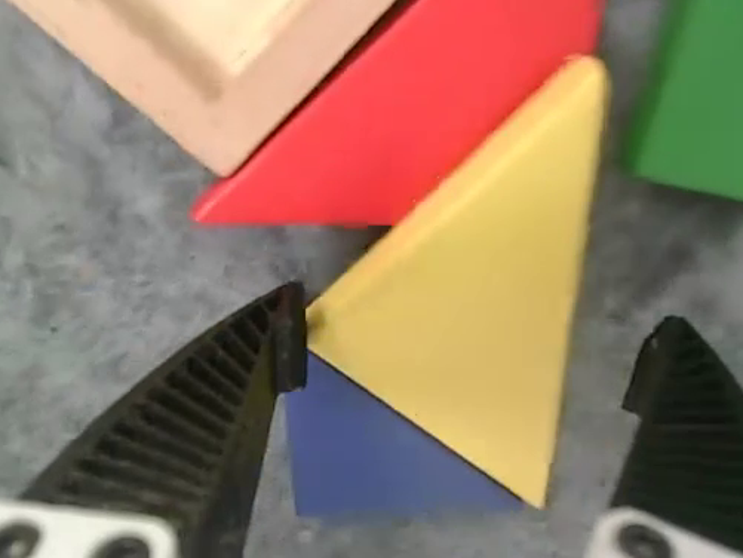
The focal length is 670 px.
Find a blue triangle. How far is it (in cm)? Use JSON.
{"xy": [362, 460], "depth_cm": 14.0}
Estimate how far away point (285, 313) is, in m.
0.117
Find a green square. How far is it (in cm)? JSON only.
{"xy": [724, 123], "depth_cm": 11.9}
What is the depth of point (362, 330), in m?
0.122
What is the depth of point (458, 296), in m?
0.122
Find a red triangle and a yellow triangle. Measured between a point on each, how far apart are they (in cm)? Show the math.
Red triangle: at (494, 27), depth ≈ 11.2 cm
Yellow triangle: at (448, 321), depth ≈ 12.3 cm
Gap in the image plane ≈ 5.2 cm
Depth gap = 12.3 − 11.2 = 1.1 cm
Distance = √(gap in the image plane² + depth gap²) = √(5.2² + 1.1²) = 5.3 cm
